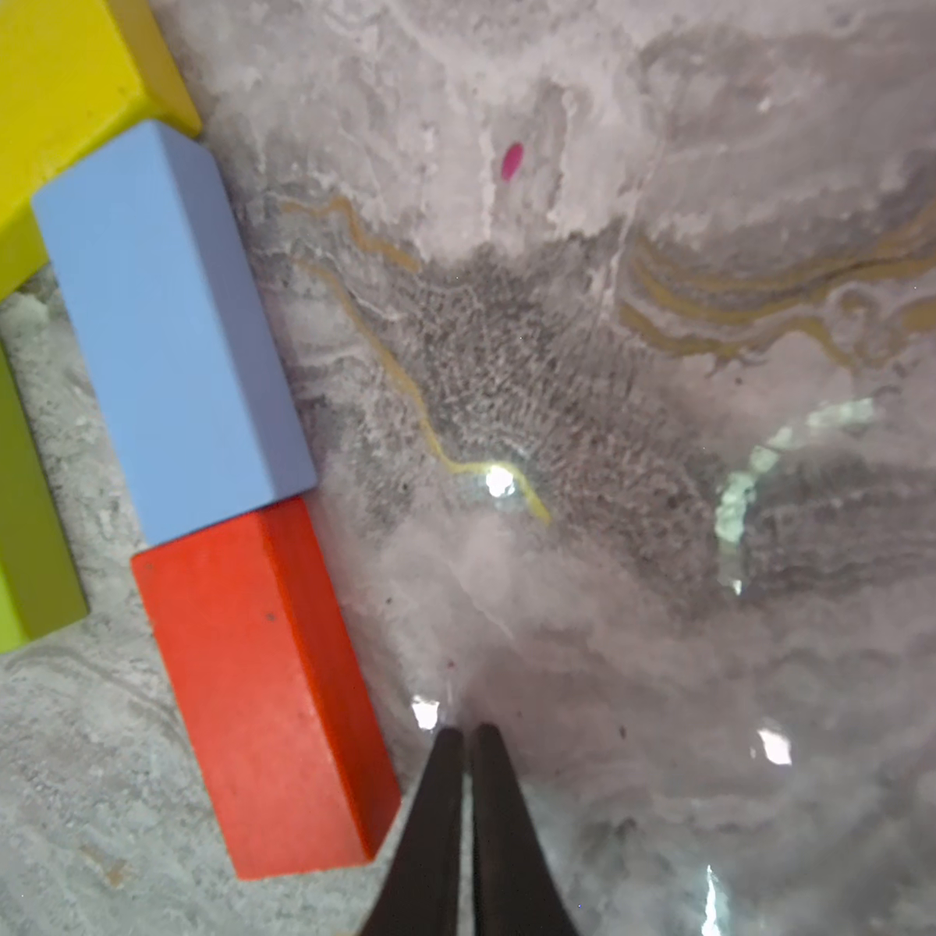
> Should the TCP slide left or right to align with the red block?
left
